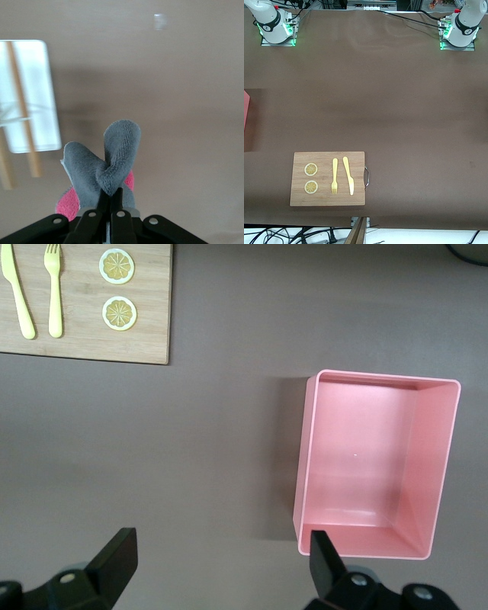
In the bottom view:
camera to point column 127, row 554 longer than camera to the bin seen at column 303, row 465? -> no
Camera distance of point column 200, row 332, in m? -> It's roughly 0.550 m from the lens.
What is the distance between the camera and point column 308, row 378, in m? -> That's 0.564 m.
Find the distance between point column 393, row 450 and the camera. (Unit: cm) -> 59.7 cm or so.
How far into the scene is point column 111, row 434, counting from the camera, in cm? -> Estimated at 57.0 cm.
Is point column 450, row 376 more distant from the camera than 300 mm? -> yes
